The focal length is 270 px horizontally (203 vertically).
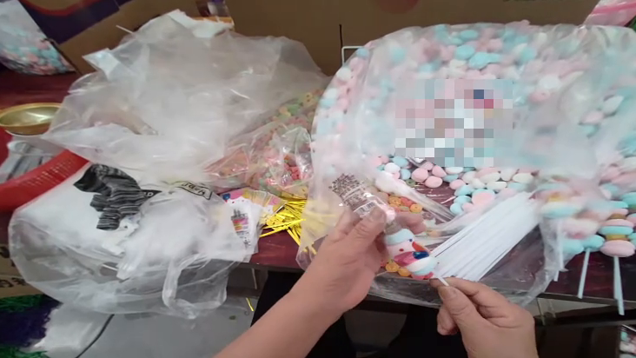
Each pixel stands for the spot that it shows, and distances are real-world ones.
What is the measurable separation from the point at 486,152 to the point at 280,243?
0.34 m

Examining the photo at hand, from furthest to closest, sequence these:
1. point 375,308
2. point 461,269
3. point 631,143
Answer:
point 375,308 > point 631,143 > point 461,269

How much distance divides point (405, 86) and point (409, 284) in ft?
1.30

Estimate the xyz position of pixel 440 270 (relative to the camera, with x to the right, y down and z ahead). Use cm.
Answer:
(15.2, 14.9, 30.4)

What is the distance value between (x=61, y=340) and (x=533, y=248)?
4.793 ft

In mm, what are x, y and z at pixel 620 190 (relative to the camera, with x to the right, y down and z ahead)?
(394, 19, 335)

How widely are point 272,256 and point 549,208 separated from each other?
0.36m

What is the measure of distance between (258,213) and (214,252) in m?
0.10

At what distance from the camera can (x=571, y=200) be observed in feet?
1.00

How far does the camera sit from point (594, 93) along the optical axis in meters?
0.34

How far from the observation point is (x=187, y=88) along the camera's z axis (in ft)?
1.34

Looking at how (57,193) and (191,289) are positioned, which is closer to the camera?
(191,289)

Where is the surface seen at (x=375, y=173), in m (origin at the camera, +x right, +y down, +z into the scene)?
(0.091, -0.009, 0.438)

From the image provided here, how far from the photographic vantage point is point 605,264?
11.58 inches

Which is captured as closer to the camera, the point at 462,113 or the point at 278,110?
the point at 462,113

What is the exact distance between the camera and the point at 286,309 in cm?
20.2

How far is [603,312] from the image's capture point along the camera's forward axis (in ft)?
1.41

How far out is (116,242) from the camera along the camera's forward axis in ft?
1.24

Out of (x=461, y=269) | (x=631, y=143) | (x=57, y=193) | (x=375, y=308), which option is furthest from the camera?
(x=375, y=308)

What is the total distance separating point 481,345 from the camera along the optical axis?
7.05 inches

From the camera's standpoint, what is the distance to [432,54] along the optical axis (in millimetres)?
467

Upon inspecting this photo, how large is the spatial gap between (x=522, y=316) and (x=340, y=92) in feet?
1.53

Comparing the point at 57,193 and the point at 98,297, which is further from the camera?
the point at 57,193
